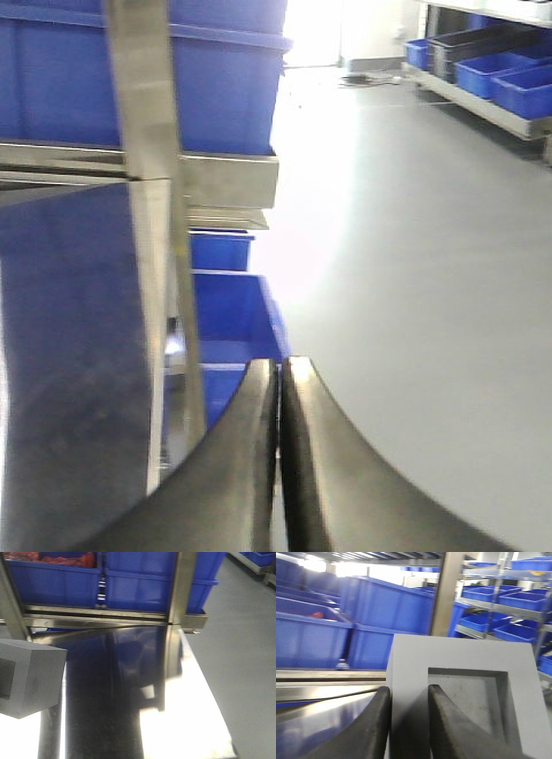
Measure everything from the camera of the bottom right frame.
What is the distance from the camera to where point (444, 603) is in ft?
2.438

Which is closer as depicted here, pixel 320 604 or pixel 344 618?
pixel 344 618

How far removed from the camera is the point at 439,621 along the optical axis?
76.3 centimetres

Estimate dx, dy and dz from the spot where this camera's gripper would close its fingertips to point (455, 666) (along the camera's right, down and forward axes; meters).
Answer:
(0.028, -0.018, 0.009)

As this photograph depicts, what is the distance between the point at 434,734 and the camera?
4.05 inches

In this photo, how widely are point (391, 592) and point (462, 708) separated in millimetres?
653

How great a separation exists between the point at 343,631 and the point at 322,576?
54.19 inches

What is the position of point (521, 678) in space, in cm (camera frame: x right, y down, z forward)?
(7.3, 2.1, 13.8)

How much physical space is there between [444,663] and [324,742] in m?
0.462

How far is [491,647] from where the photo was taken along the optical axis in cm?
14.2

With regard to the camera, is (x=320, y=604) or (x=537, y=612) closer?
(x=320, y=604)

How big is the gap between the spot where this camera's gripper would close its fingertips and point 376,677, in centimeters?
64.6

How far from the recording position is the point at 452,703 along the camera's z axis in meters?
0.095

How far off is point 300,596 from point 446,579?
0.856 m

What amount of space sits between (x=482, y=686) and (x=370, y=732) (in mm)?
93

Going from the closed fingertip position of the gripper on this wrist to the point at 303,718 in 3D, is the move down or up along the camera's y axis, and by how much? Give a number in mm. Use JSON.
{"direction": "down", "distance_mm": 154}

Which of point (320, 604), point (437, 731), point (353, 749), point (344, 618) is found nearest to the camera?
point (353, 749)

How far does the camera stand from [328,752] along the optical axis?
0.198 feet

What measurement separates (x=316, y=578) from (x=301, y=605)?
1015 mm

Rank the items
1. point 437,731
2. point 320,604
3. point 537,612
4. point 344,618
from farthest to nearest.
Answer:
point 537,612
point 320,604
point 344,618
point 437,731

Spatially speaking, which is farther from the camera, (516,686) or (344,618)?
(344,618)

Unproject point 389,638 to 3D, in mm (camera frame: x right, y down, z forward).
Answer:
(-72, -29, 792)

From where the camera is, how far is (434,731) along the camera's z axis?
101mm

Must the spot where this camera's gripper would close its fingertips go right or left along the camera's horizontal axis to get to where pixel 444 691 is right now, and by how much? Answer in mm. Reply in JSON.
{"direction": "right", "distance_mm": 22}

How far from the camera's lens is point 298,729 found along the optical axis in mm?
508

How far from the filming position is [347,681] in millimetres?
688

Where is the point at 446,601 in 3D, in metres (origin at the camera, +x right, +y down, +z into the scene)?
(0.130, -0.159, 0.745)
